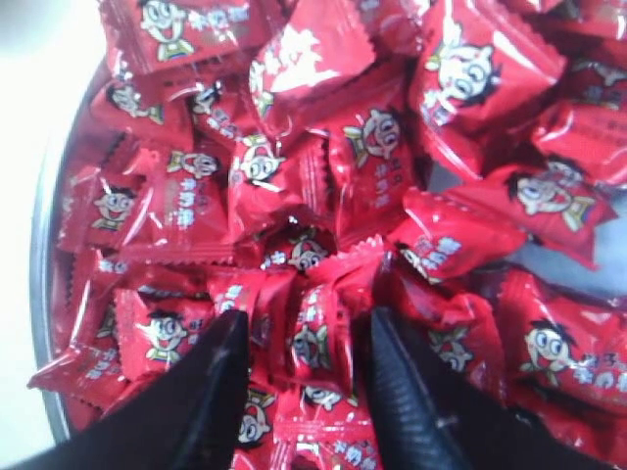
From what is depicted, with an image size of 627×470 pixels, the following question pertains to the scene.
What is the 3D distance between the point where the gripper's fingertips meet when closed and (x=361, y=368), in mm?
15

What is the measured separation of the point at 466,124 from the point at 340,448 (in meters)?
0.10

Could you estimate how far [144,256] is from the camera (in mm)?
138

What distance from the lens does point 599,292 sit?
122mm

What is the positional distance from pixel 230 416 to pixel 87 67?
4.33 inches

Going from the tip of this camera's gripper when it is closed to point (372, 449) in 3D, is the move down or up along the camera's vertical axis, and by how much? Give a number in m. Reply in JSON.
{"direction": "down", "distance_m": 0.034}

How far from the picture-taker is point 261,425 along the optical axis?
143mm

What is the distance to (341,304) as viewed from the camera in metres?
0.12

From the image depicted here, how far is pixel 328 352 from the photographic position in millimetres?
121

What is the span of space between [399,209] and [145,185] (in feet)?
0.26

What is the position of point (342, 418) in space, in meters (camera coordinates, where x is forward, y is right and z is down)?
(0.135, 0.009, 0.057)

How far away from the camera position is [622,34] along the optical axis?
9.4 cm

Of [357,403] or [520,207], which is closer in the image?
[520,207]

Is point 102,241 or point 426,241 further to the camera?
point 102,241

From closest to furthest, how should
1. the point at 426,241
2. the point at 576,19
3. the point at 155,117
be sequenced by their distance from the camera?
the point at 576,19 < the point at 426,241 < the point at 155,117

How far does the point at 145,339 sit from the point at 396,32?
11.1 centimetres

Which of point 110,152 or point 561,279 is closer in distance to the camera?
point 561,279

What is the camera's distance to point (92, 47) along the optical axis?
5.67 inches

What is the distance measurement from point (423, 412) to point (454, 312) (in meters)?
0.05

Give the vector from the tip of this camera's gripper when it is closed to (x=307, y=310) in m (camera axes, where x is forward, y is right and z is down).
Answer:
(0.008, -0.001, -0.006)

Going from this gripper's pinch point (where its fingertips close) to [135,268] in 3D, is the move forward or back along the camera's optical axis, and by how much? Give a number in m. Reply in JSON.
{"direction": "forward", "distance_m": 0.021}

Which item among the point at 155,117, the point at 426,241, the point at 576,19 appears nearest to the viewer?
the point at 576,19

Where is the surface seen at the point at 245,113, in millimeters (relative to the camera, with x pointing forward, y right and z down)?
(139, -19, -29)

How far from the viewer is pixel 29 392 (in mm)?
223

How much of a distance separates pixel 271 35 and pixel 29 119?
14.5cm

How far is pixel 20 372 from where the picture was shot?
225 mm

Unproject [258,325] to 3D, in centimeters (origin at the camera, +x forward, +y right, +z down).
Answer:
(13.6, -1.5, 3.1)
